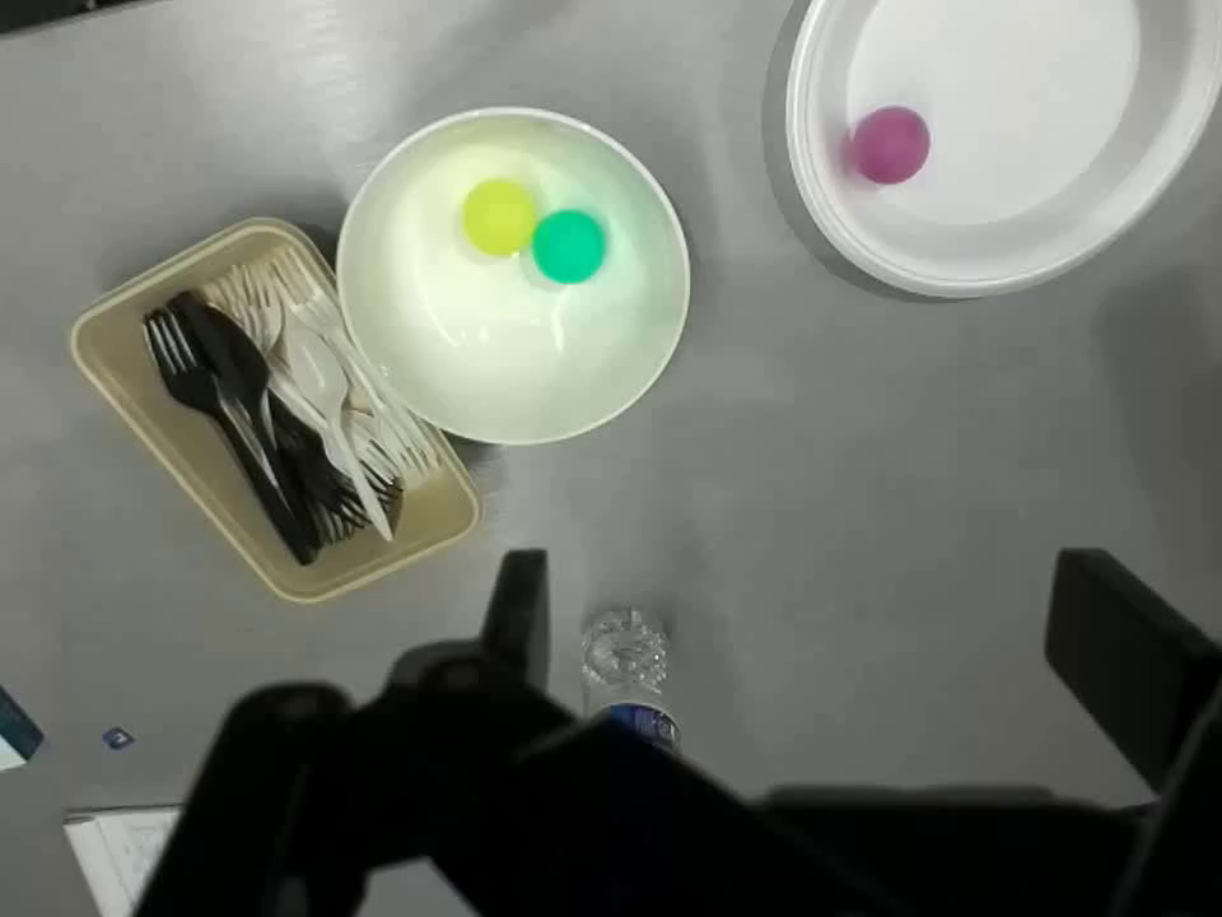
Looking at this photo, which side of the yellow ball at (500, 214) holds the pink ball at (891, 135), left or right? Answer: right
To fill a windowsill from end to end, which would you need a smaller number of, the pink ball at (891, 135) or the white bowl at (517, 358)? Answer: the white bowl
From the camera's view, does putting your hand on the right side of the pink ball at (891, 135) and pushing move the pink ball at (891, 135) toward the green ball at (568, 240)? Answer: yes
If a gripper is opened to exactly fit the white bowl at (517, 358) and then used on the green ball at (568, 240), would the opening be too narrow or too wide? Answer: too wide
